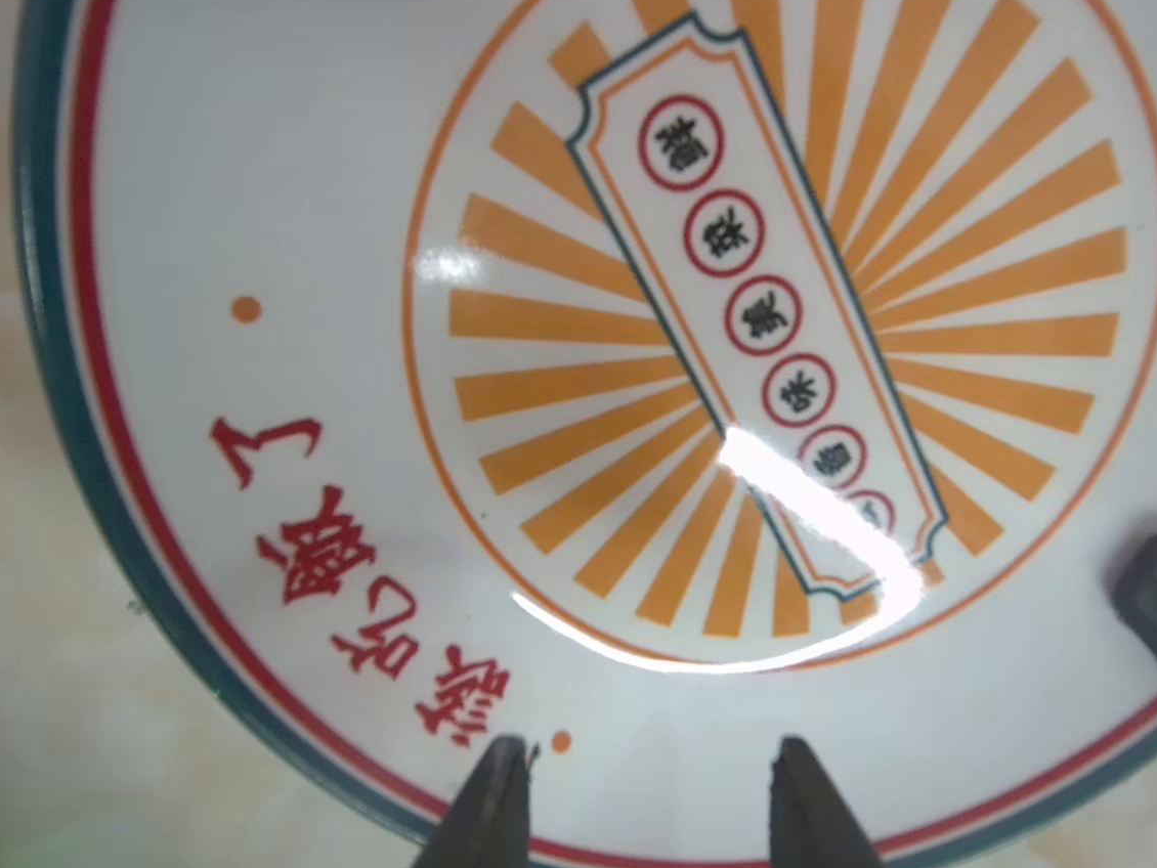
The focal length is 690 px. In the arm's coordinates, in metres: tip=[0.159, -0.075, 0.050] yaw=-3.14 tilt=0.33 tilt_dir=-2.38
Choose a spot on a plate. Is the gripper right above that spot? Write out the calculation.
Plate: pixel (720, 214)
Going straight down, the gripper lands at: (608, 647)
Offset right in the picture ≈ 0.017 m
Offset up in the picture ≈ 0.070 m
Picture right, in the arm's axes = (cos(yaw), sin(yaw)) = (cos(-3.14), sin(-3.14)) = (-1.000, -0.002)
Picture up, in the arm's axes = (-sin(yaw), cos(yaw)) = (0.002, -1.000)
Move = offset right · picture right + offset up · picture up = 0.017 · (-1.000, -0.002) + 0.070 · (0.002, -1.000) = (-0.017, -0.070) m
Goal = tip + move = (0.159, -0.075) + (-0.017, -0.070) = (0.142, -0.145) m
Length of the move = √((-0.017)² + (-0.070)²) = 0.072 m
Lined up (within 0.02 m)? 0.072 ≥ 0.02, so no
